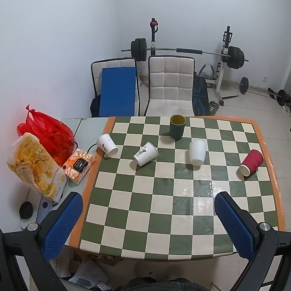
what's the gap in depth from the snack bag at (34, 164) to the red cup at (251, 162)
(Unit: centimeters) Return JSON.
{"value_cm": 11.1}
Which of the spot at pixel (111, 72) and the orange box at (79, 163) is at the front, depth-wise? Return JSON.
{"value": "orange box at (79, 163)"}
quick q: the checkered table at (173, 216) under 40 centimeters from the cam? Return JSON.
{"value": false}
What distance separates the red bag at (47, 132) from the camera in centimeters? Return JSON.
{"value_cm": 59.0}
